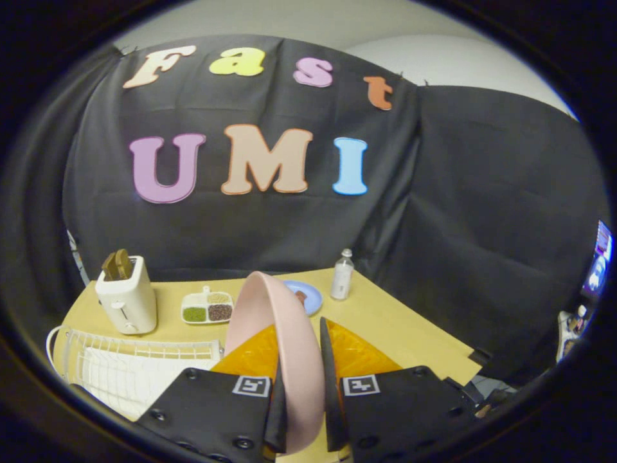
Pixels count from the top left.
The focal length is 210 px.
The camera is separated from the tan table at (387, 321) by 55.7cm.
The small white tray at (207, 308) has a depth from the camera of 54.7cm.
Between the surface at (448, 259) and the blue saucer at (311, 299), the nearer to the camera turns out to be the blue saucer at (311, 299).
